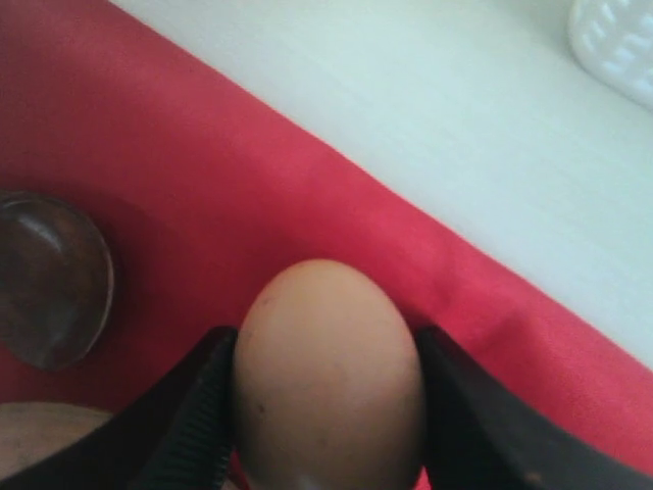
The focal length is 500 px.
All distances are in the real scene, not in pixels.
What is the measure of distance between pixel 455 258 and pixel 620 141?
4.9cm

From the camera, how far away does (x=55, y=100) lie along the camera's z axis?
140 millimetres

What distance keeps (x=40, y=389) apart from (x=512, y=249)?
12.8 centimetres

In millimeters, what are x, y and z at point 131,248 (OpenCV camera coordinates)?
(-51, 6, 134)

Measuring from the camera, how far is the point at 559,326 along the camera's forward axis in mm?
117

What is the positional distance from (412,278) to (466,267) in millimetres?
13

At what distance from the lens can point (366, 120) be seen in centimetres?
13.3

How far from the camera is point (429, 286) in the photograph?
4.81 inches

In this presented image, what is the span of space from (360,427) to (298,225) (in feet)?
0.174

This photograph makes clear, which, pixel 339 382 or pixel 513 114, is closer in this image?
pixel 339 382

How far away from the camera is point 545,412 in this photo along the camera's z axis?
0.374ft

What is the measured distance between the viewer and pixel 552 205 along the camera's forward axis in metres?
0.125

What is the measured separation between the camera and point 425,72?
132 millimetres

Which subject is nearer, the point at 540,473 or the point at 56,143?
the point at 540,473

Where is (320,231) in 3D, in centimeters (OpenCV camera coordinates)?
(-0.1, 0.2, 12.7)

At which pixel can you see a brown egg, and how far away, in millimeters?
(327,368), 94 millimeters

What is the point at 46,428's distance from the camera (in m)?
0.115

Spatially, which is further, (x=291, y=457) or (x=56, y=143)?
(x=56, y=143)
